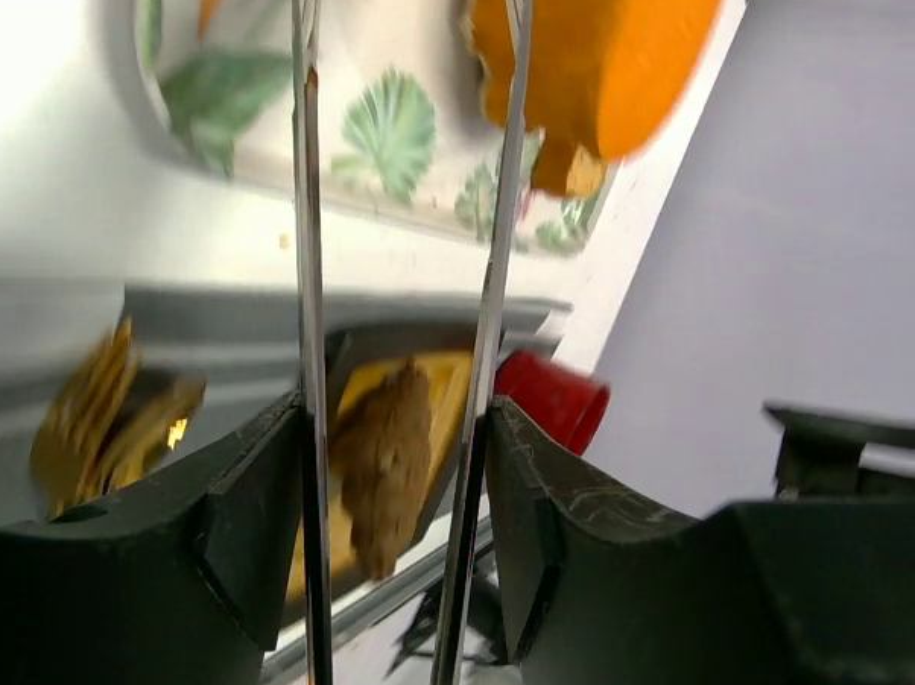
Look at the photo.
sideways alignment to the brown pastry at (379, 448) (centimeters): left by 1.5
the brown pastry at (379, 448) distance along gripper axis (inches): 2.9
